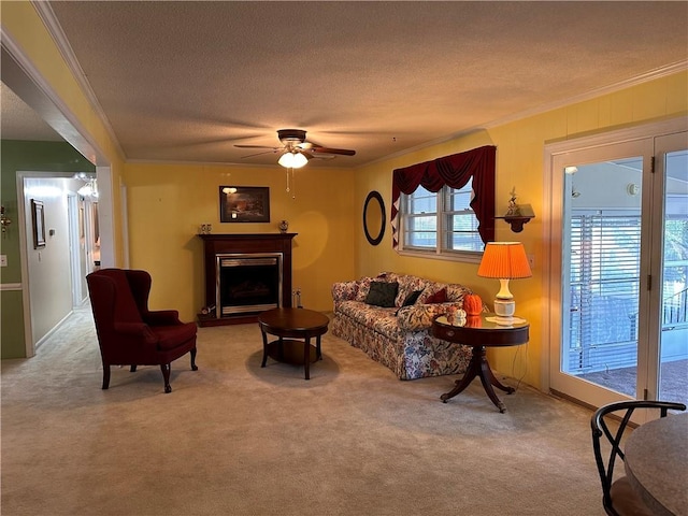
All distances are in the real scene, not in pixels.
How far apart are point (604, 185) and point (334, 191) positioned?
464cm

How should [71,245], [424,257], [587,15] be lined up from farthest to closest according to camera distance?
[71,245], [424,257], [587,15]

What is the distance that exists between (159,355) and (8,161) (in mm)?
2949

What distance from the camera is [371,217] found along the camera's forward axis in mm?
7180

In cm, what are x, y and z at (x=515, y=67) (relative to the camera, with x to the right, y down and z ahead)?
(106, -117, 292)

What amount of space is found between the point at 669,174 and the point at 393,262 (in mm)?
3762

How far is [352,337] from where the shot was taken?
18.2ft

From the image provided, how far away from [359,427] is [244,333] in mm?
3244

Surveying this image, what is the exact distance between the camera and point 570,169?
3.71 metres

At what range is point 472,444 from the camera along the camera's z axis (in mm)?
3045

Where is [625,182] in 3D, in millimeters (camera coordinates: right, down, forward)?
(1999, -539, 3373)

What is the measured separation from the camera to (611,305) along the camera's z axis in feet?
11.7

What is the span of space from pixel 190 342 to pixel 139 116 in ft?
6.80

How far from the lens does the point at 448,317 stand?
3.87 meters

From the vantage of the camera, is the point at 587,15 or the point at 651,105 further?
the point at 651,105

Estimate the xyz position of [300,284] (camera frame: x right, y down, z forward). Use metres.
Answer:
(-0.70, 0.42, 7.61)

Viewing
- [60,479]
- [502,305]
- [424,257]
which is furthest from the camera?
[424,257]

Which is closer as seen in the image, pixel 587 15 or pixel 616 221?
pixel 587 15

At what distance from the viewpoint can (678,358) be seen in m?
3.10

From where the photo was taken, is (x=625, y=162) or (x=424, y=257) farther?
(x=424, y=257)

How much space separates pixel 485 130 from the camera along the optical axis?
461cm

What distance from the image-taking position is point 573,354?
3.81 meters

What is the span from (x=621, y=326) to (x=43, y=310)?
6217mm
